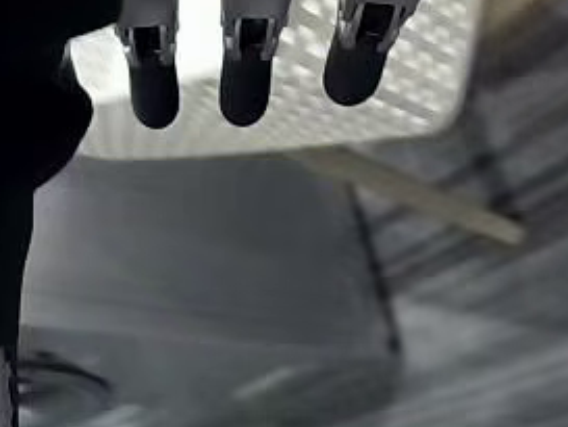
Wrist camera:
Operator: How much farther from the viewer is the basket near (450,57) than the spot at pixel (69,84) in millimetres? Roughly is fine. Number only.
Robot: 304
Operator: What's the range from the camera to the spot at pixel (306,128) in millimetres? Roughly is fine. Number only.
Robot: 414
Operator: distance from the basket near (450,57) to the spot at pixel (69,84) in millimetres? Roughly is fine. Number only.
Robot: 332
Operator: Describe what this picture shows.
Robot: Black robot fingertips are in front of a white, textured, basket-like object, with a tan stick-like piece beside it and blurry grey surfaces around.
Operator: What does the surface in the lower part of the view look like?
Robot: Smooth and grey, slightly blurry
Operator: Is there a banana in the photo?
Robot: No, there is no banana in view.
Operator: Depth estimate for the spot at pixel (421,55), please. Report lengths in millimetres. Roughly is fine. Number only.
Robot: 376
